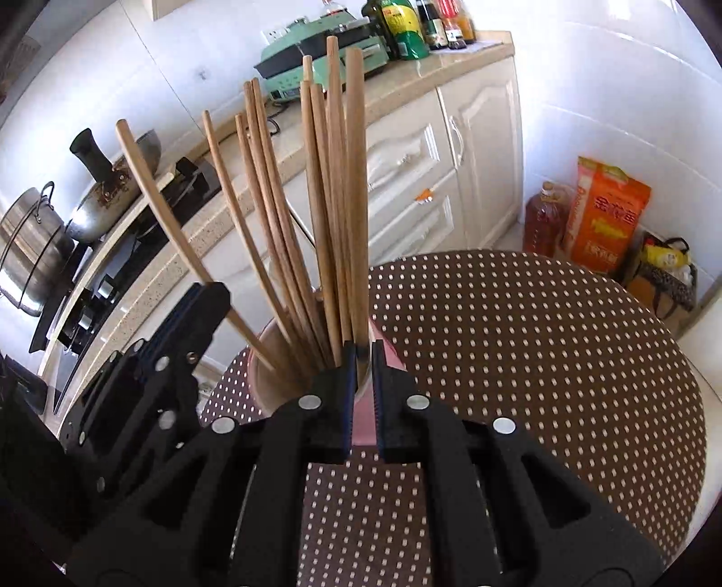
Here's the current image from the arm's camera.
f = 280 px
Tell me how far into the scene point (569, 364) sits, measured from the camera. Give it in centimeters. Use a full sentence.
The camera is separated from point (569, 364) by 18.3 cm.

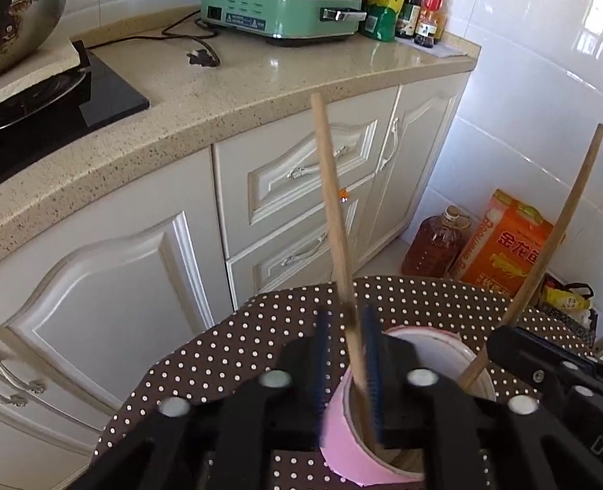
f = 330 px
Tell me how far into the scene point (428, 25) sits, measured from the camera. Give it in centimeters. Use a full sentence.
The camera is separated from point (428, 25) by 69.4 cm.

